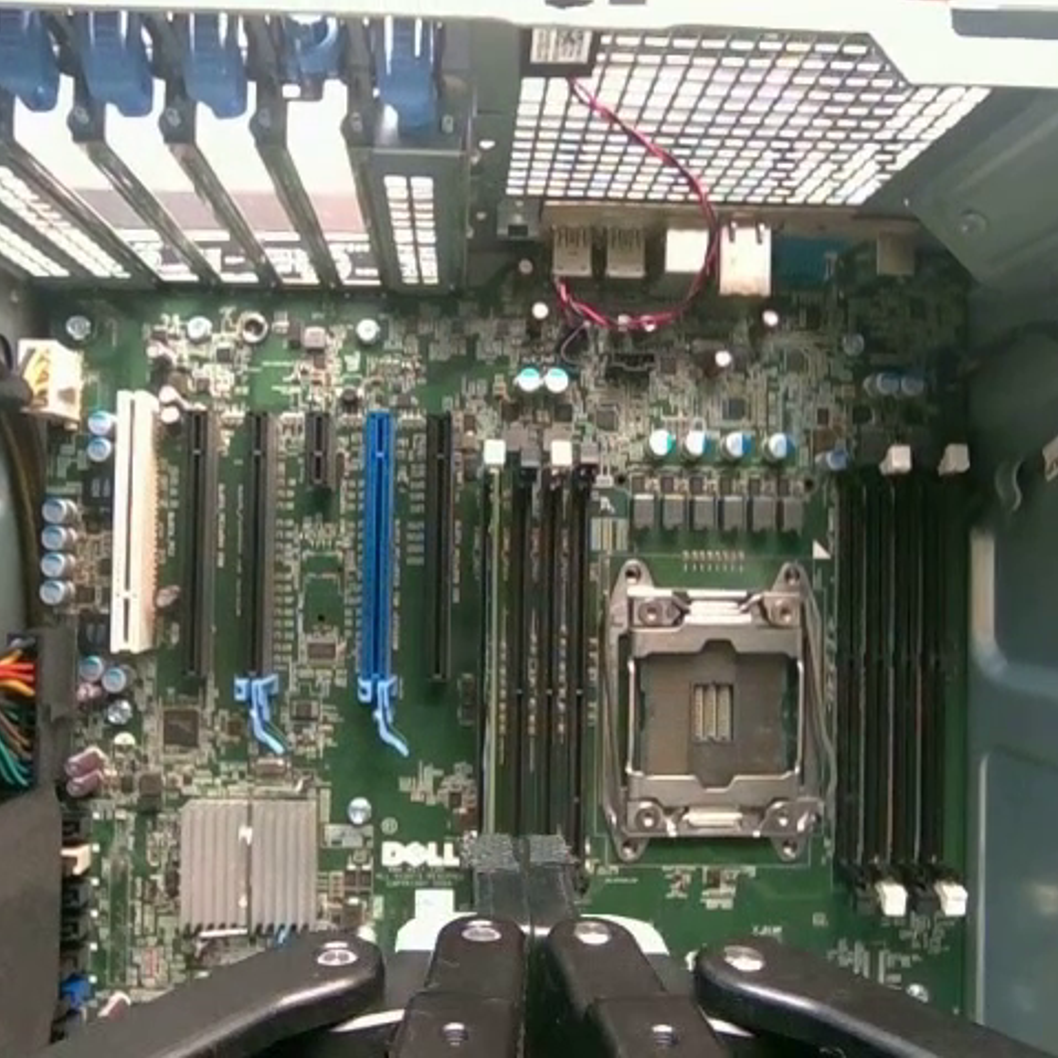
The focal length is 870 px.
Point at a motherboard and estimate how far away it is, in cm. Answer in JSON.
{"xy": [425, 577], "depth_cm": 30.1}
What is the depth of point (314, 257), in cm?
27.0
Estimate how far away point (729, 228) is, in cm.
27.8
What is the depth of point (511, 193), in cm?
26.7
